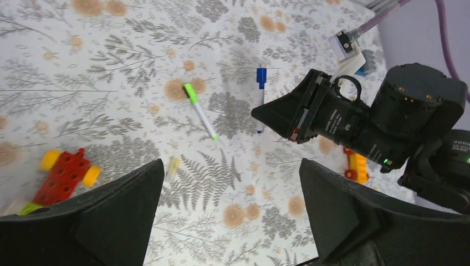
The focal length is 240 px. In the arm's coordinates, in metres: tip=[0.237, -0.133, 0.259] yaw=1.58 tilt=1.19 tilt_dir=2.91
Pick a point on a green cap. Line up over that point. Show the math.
Green cap: at (188, 87)
Spot straight below the gripper: (151, 183)
Error right in the picture ≈ 0.043 m
Error up in the picture ≈ 0.161 m
Picture right, in the arm's axes = (cos(yaw), sin(yaw)) = (cos(1.58), sin(1.58)) = (-0.009, 1.000)
Picture up, in the arm's axes = (-sin(yaw), cos(yaw)) = (-1.000, -0.009)
Move = error right × picture right + error up × picture up = 0.043 × (-0.009, 1.000) + 0.161 × (-1.000, -0.009) = (-0.161, 0.042) m
Goal = tip + move = (0.237, -0.133) + (-0.161, 0.042) = (0.076, -0.091) m
Length of the move = √((-0.161)² + 0.042²) = 0.166 m
Lined up already (within 0.02 m)? 0.166 ≥ 0.02, so no
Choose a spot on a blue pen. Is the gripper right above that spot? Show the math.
Blue pen: at (261, 97)
Spot straight below the gripper: (151, 183)
Error right in the picture ≈ 0.162 m
Error up in the picture ≈ 0.152 m
Picture right, in the arm's axes = (cos(yaw), sin(yaw)) = (cos(1.58), sin(1.58)) = (-0.009, 1.000)
Picture up, in the arm's axes = (-sin(yaw), cos(yaw)) = (-1.000, -0.009)
Move = error right × picture right + error up × picture up = 0.162 × (-0.009, 1.000) + 0.152 × (-1.000, -0.009) = (-0.153, 0.161) m
Goal = tip + move = (0.237, -0.133) + (-0.153, 0.161) = (0.084, 0.028) m
Length of the move = √((-0.153)² + 0.161²) = 0.222 m
Lined up (within 0.02 m)? 0.222 ≥ 0.02, so no
